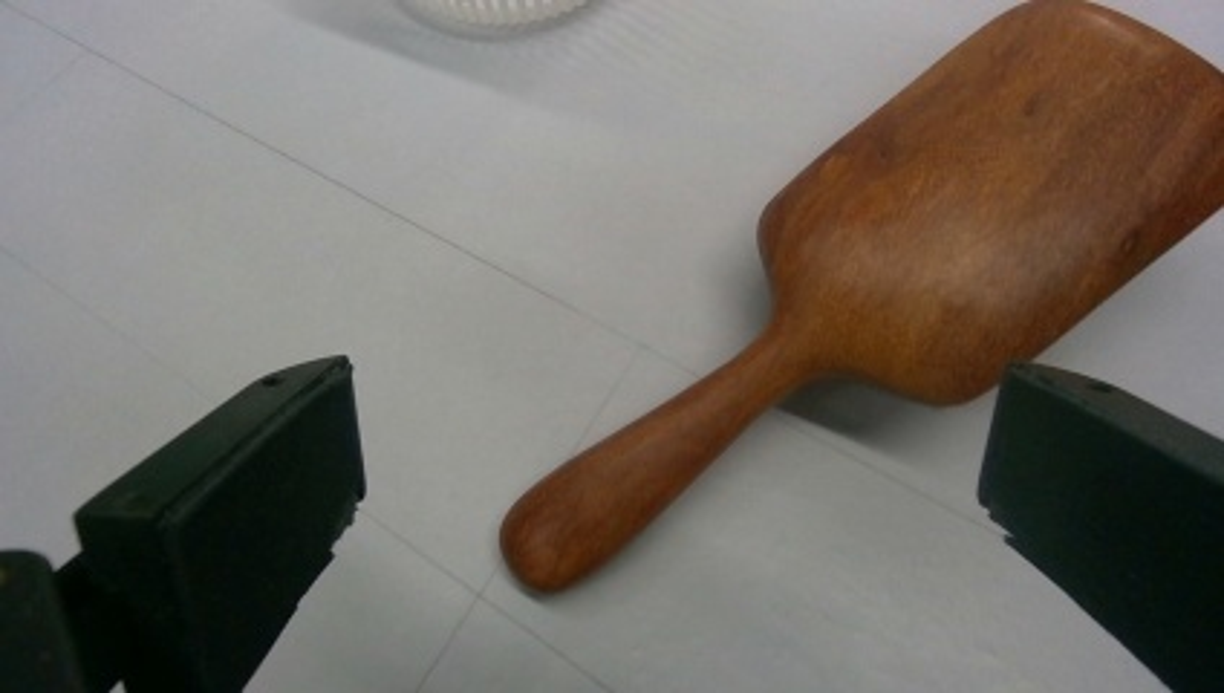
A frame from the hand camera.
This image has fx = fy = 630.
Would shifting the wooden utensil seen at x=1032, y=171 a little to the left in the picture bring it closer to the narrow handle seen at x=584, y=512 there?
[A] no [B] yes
B
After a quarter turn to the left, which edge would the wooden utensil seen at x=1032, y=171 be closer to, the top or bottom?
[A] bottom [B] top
B
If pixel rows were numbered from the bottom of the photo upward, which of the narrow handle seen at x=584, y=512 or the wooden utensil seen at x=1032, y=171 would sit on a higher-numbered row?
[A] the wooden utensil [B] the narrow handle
A
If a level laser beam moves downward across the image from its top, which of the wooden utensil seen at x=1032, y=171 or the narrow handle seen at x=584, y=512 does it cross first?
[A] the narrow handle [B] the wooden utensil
B
